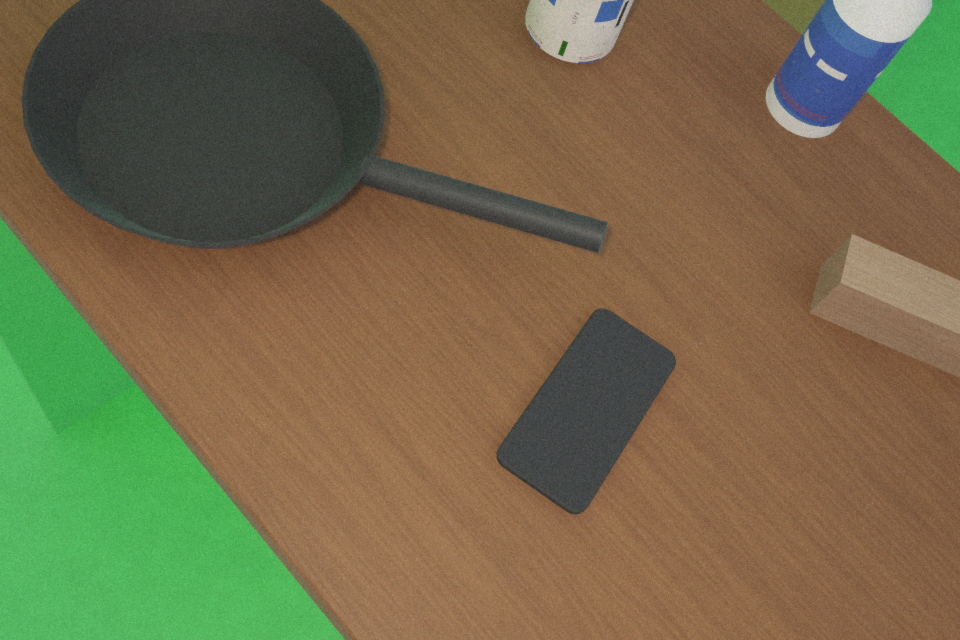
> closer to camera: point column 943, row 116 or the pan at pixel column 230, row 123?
pan at pixel column 230, row 123
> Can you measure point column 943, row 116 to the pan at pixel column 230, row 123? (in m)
1.90
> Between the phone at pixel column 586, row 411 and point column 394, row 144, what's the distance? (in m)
0.25
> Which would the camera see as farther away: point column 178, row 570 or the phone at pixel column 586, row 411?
point column 178, row 570
